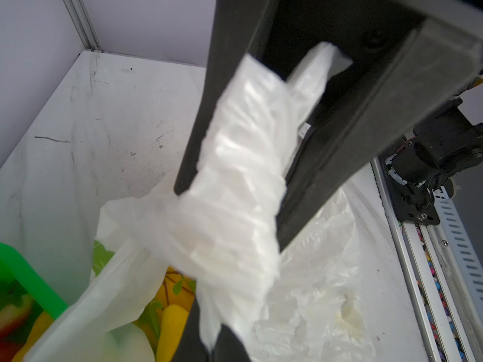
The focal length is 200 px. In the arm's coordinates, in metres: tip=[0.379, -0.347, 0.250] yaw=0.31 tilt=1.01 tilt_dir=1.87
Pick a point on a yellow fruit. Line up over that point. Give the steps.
Yellow fruit: at (43, 322)
Spot straight below the gripper: (207, 305)
Error right in the image ≈ -0.190 m
Error up in the image ≈ -0.015 m
Image right, in the arm's axes = (cos(yaw), sin(yaw)) = (cos(0.31), sin(0.31)) = (0.952, 0.305)
Image up, in the arm's axes = (-sin(yaw), cos(yaw)) = (-0.305, 0.952)
Move = error right × image right + error up × image up = -0.190 × (0.952, 0.305) + (-0.015) × (-0.305, 0.952) = (-0.176, -0.072) m
New position = tip + move = (0.379, -0.347) + (-0.176, -0.072) = (0.203, -0.419) m
Length of the move = √((-0.176)² + (-0.072)²) = 0.190 m
Lined up before moving (within 0.02 m)? 0.190 ≥ 0.02, so no
